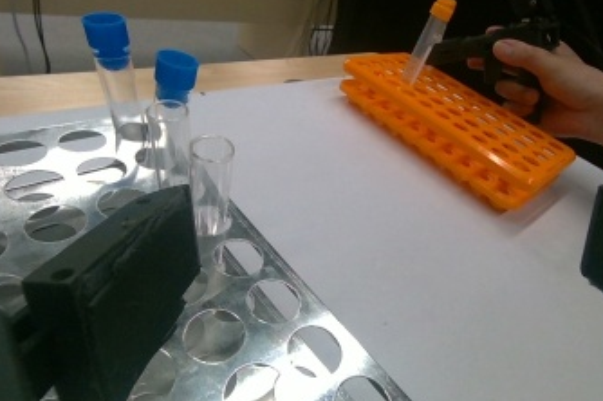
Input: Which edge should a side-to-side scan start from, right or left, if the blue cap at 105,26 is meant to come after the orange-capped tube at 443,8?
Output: right
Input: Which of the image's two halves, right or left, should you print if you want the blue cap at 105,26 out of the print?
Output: right
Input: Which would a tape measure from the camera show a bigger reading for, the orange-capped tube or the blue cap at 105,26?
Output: the orange-capped tube
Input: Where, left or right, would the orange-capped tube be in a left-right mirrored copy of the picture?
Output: left
